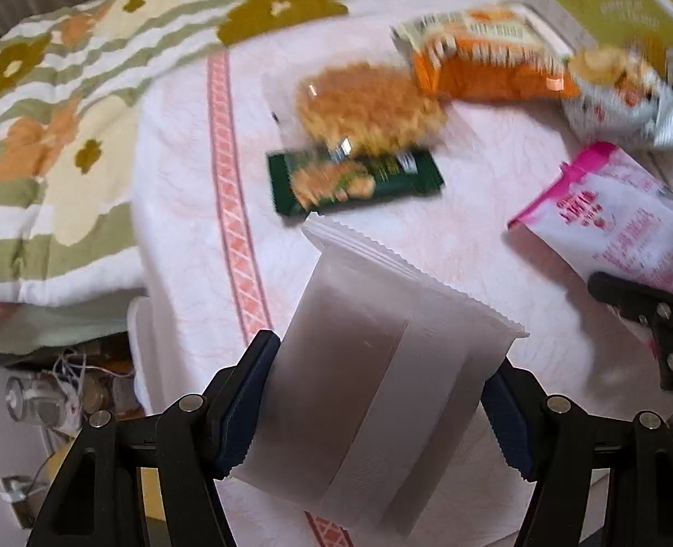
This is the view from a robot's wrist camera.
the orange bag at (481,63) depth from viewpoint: 17.3 centimeters
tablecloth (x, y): (486,255)
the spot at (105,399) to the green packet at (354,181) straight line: 97.6 centimeters
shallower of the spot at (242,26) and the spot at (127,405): The spot at (242,26)
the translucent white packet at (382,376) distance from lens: 9.4 centimeters
